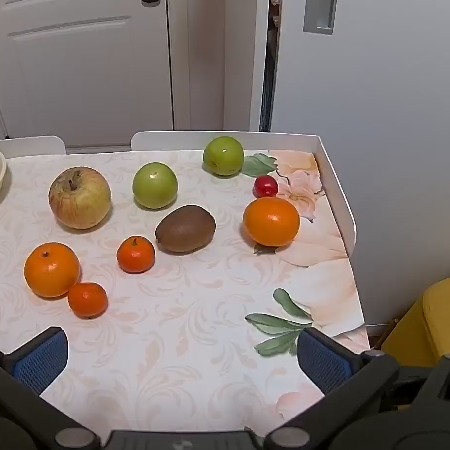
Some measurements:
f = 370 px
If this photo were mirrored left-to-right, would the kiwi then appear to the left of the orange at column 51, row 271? Yes
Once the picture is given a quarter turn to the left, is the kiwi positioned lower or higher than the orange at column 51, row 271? Higher
